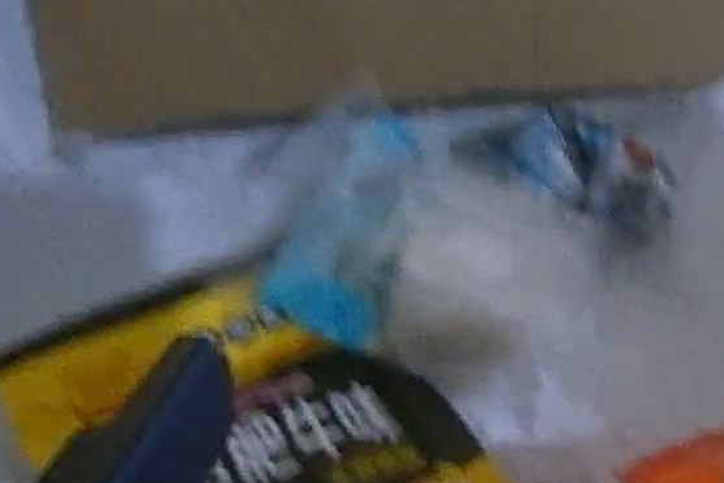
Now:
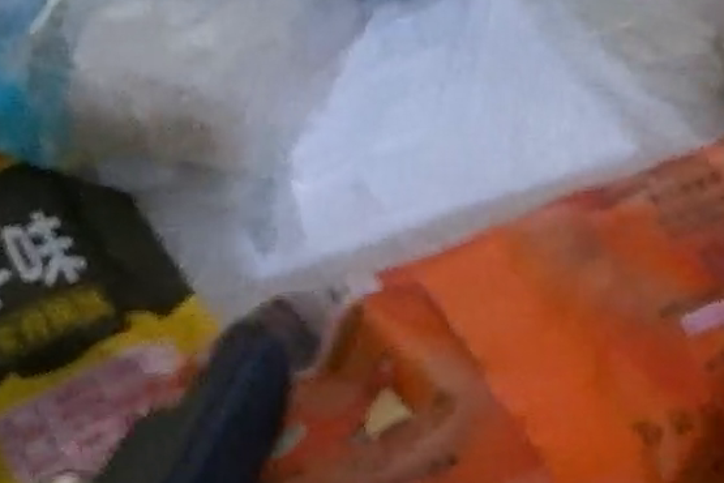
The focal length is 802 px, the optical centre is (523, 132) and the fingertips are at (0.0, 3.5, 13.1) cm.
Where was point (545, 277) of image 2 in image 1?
out of view
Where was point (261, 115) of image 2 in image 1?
[533, 331]
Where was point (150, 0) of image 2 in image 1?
[465, 237]
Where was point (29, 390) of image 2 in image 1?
out of view
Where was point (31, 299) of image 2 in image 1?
[363, 452]
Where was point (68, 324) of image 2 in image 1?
[393, 471]
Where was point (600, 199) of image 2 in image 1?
out of view
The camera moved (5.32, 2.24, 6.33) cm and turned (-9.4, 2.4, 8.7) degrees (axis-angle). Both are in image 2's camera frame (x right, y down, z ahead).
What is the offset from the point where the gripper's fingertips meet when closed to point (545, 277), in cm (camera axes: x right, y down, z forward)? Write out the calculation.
Match in image 1: out of view, so can't triangulate
Depth: about 11.9 cm
Right of the camera = (x - centre x) * depth / focal length = (545 - 523) * 11.9 / 802 = 0.3 cm
Down from the camera = (y - centre y) * depth / focal length = (277 - 132) * 11.9 / 802 = 2.2 cm
From the fingertips = (right, down, depth) - fingertips = (0.3, 2.2, 11.9) - (0.0, 3.5, 13.1) = (0.3, -1.3, -1.2) cm
Is that point where the fingertips would close? maybe
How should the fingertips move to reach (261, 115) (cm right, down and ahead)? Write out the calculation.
Match in image 1: (533, 331)
Lens distortion: small
With the camera's turn undone = (533, 331) rotated by (9.4, -2.4, -8.7) degrees = (519, 195)
Disparity in x = 519 - 261 = 258 px
Pixels from centre = 519 - 523 = -4 px
Depth = (focal length * move right - pixels from centre * move ahead) / disparity = (802 * 5.32 - (-4) * 6.33) / 258 = (4266.64 - (-25.32)) / 258 = 4291.96 / 258 = 16.6 cm
Right of the camera: about -5.7 cm
Down from the camera: about -0.4 cm
From the fingertips = (right, down, depth) - fingertips = (-5.7, -0.4, 16.6) - (0.0, 3.5, 13.1) = (-5.7, -3.9, 3.5) cm
Is that point where the fingertips would close? no
